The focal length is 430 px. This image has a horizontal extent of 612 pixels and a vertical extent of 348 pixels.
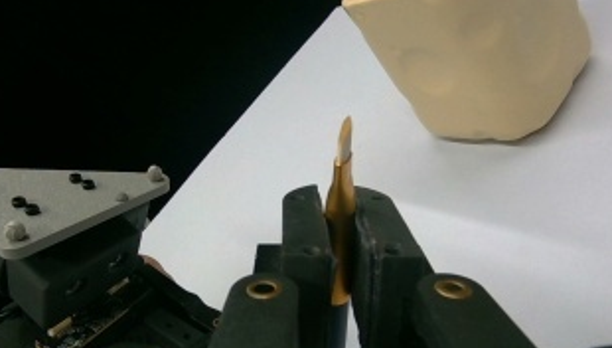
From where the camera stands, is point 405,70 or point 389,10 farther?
point 405,70

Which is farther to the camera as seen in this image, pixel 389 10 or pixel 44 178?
pixel 389 10

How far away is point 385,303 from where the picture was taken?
0.254 ft

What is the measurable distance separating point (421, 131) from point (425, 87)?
0.07 meters

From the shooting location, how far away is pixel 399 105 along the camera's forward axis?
0.35 m

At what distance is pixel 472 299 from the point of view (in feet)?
0.22

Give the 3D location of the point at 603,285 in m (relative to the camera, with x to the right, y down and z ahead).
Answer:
(0.117, 0.044, 0.168)

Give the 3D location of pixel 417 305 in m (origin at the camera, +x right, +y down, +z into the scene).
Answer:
(0.018, 0.022, 0.070)

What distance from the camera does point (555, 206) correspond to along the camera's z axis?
0.668 ft

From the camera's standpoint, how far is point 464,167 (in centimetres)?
25.7

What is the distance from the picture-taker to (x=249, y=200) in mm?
395

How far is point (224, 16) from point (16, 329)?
2.562 feet

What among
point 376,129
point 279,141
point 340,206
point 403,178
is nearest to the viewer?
point 340,206

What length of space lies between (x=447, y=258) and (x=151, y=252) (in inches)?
13.36

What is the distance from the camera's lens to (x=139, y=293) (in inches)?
6.80

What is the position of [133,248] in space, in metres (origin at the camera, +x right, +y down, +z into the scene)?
(-0.066, 0.028, 0.161)

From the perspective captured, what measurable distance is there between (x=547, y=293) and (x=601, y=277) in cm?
2.0

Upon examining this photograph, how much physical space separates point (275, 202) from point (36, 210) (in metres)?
0.24

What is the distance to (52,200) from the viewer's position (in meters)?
0.14

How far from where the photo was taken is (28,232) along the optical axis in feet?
0.41

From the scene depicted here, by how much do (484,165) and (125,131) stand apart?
685 millimetres

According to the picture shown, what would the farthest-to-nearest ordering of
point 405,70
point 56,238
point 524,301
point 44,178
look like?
point 405,70, point 524,301, point 44,178, point 56,238

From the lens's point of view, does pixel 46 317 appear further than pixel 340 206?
Yes
